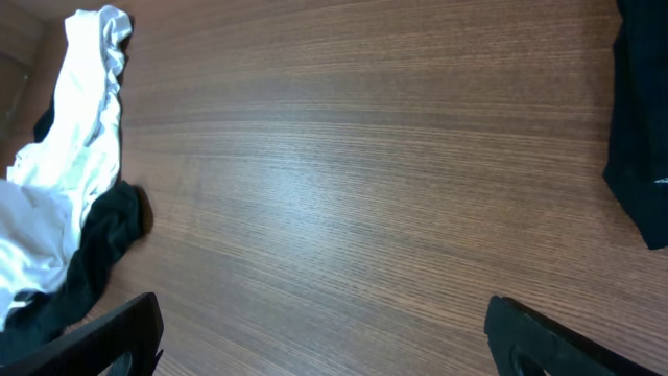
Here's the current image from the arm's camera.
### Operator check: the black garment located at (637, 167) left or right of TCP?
right

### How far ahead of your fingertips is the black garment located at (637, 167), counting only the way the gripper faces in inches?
around 4.5 in

